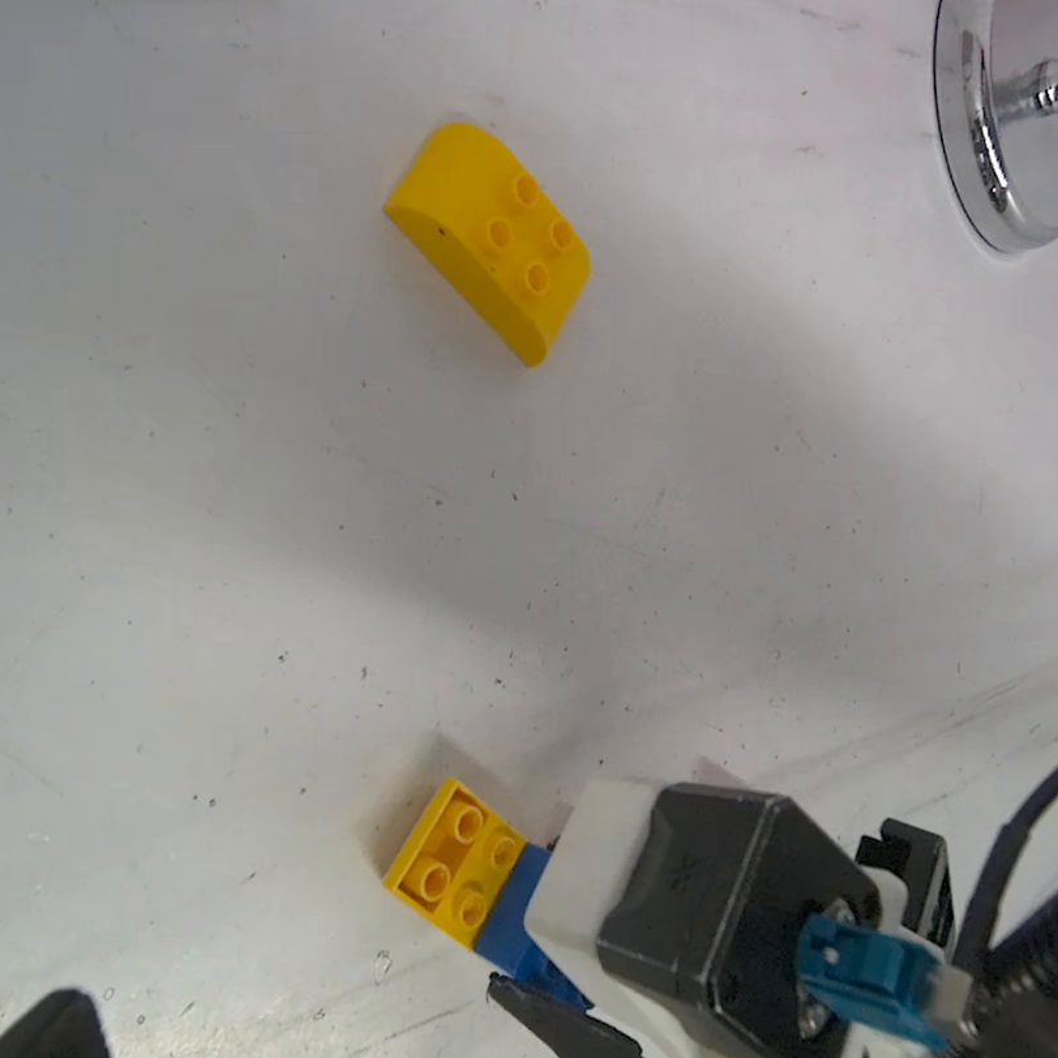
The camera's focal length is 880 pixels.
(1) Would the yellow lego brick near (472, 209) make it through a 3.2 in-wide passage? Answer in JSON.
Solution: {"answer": true}
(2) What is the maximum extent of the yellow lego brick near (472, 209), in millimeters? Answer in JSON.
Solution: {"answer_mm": 61}
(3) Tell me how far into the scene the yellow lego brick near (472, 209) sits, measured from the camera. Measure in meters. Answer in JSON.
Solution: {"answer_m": 0.246}
